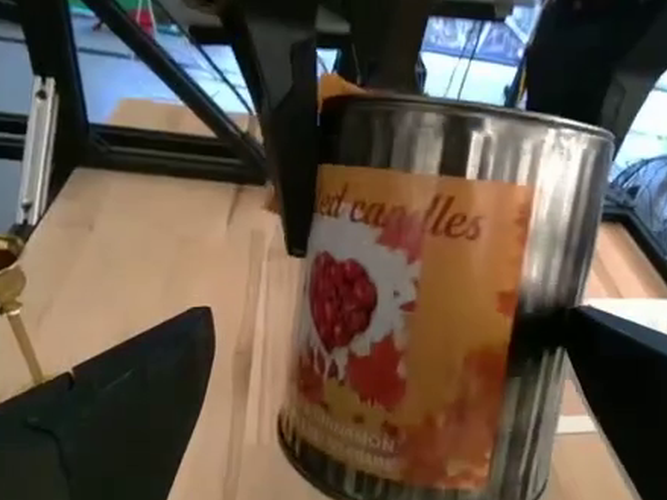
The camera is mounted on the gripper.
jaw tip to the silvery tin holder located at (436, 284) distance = 14 mm
